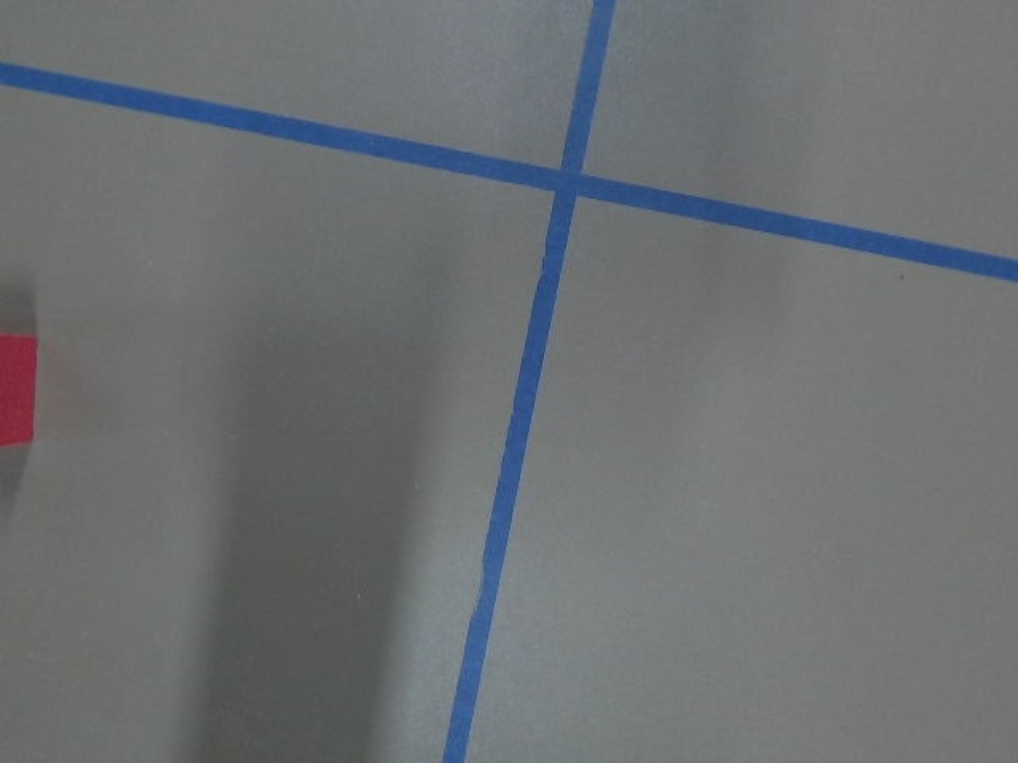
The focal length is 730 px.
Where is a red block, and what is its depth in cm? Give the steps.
Pixel: (16, 348)
Opposite edges: (18, 336), (18, 442)
Size in pixels = 442 - 336 = 106 px
Real size ≈ 4.9 cm
Distance from the camera = focal length · real size / size in pixels = 730 · 4.9 / 106 = 33.7 cm
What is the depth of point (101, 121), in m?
0.343
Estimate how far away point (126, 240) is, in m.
0.344
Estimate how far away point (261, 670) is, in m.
0.349
